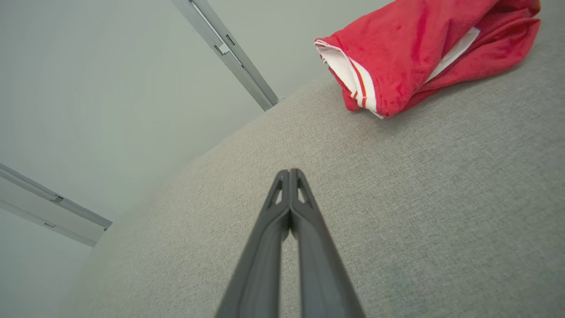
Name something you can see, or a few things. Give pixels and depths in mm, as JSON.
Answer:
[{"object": "garment", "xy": [419, 47], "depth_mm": 199}]

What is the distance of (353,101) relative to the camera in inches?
9.78

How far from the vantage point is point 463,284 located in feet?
0.40

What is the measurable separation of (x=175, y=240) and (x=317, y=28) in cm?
67.0

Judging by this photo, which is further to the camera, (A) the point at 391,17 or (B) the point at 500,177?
(A) the point at 391,17

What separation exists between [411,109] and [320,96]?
6.01 inches

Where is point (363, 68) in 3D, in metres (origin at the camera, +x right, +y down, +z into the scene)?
(0.089, -0.095, 0.232)

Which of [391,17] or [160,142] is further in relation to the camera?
[160,142]

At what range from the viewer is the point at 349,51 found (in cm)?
26.0

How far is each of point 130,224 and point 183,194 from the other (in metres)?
0.20

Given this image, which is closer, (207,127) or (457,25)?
(457,25)

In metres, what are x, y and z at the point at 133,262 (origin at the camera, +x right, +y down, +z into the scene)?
(-0.250, 0.178, 0.358)

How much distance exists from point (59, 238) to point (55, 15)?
810 mm

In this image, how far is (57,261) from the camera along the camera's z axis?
30.45 inches

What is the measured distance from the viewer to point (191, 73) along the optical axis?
68.3 centimetres

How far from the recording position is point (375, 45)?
241 mm

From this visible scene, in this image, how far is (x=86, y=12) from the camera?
1.812 feet

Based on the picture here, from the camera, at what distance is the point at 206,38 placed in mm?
633
